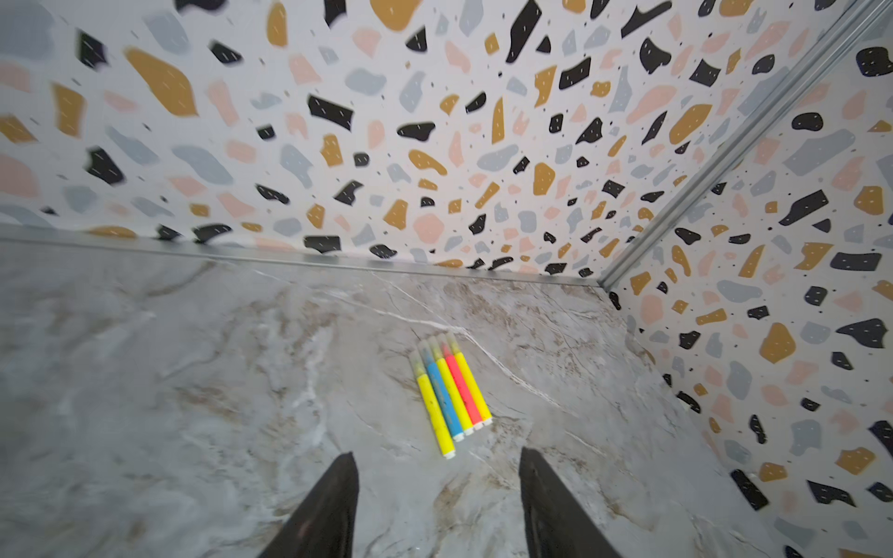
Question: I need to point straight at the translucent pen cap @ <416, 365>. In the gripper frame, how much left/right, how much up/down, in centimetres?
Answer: It's 3.0 centimetres left and 19.0 centimetres down.

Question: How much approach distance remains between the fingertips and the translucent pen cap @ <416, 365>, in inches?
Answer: The translucent pen cap @ <416, 365>: 11.2 inches.

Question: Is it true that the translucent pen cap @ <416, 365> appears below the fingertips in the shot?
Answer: No.

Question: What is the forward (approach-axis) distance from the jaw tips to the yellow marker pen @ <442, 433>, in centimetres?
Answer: 20.5 centimetres in the pointing direction.

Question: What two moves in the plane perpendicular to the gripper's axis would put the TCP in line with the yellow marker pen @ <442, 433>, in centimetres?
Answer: You'd move 0.4 centimetres right and 22.1 centimetres down.

